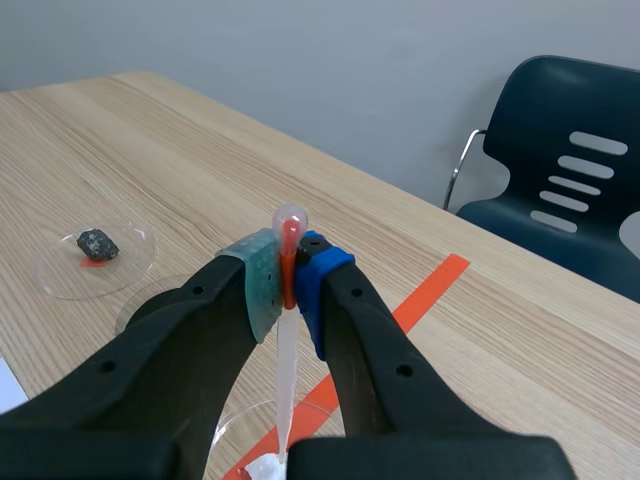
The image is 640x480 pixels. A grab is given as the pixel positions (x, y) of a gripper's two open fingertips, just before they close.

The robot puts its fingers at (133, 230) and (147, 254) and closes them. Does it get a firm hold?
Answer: No

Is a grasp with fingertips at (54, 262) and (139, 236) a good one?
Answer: Yes

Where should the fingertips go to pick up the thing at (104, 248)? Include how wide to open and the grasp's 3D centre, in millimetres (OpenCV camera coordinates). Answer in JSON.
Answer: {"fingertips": [[71, 256], [127, 247]], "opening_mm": 43, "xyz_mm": [-191, 11, 327]}

